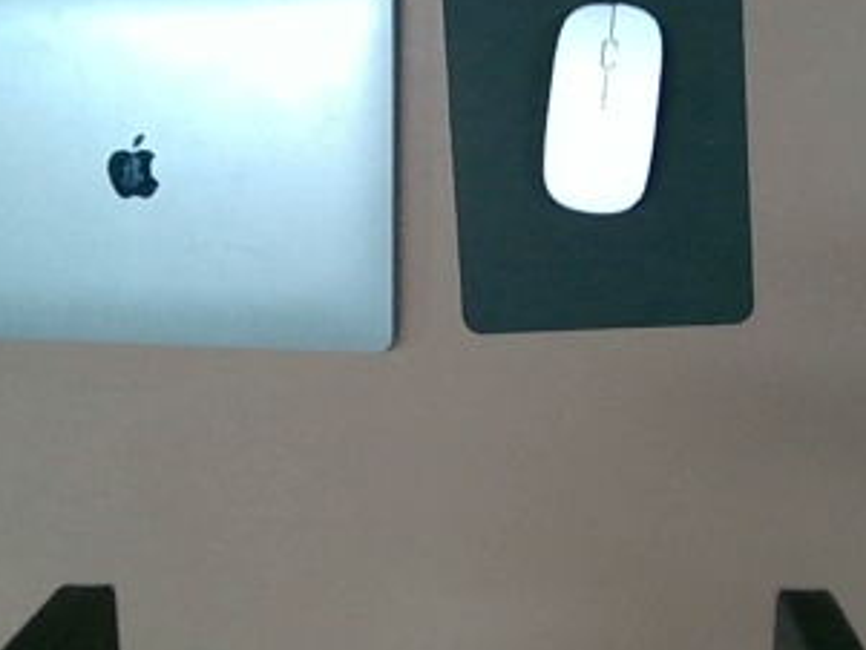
The actual distance between the silver laptop at (139,156) and the mouse at (611,53) is close to 27.4 cm.
The true width of the mouse at (611,53) is 5.7 cm.
Judging from the image, the mouse at (611,53) is about 11.3 cm long.
